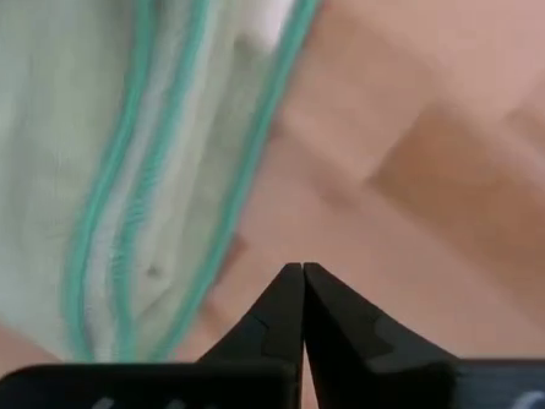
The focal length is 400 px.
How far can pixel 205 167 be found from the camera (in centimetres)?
15.2

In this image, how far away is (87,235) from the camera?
165 mm

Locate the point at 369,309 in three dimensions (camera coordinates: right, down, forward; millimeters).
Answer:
(18, 20, 76)

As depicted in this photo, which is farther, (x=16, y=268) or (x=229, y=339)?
(x=16, y=268)

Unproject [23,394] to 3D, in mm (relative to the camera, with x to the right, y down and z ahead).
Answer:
(-22, 17, 34)

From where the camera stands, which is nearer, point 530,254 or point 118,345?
point 530,254

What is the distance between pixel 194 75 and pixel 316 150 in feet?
0.175

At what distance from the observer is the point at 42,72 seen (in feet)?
0.533

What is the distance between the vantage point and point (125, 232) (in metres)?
0.160

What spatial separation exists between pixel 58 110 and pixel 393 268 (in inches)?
5.77

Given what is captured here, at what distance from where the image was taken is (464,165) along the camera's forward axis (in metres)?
0.130

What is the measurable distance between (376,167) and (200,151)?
0.214 ft

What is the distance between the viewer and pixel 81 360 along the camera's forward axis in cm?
17.2

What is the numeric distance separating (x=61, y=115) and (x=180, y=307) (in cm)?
9.3

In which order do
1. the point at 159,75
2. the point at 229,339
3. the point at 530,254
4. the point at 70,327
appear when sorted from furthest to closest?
the point at 70,327 → the point at 159,75 → the point at 530,254 → the point at 229,339

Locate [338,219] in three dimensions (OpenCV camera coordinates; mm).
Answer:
(24, 5, 142)

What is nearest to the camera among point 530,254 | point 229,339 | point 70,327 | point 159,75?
point 229,339

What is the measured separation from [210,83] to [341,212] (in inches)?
2.65

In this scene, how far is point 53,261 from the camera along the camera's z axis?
17.1cm

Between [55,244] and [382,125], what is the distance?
0.468ft

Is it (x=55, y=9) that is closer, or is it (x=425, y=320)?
(x=425, y=320)

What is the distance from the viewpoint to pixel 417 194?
13.5cm

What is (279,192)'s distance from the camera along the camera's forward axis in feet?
0.480
